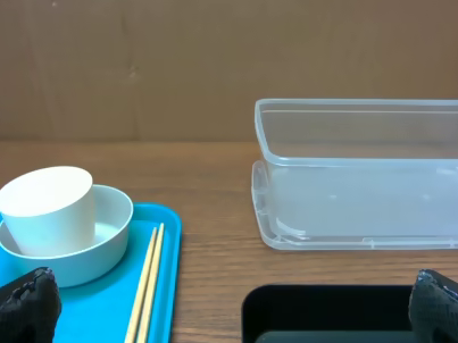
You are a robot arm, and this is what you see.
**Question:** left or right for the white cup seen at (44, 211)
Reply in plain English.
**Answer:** left

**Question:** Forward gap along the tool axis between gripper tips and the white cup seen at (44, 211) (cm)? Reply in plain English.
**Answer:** Around 17.7 centimetres forward.

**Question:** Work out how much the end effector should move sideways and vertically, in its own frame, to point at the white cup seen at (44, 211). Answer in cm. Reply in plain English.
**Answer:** Shift 15.3 centimetres left and 9.5 centimetres down.

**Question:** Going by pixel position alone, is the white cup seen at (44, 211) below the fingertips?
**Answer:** No.

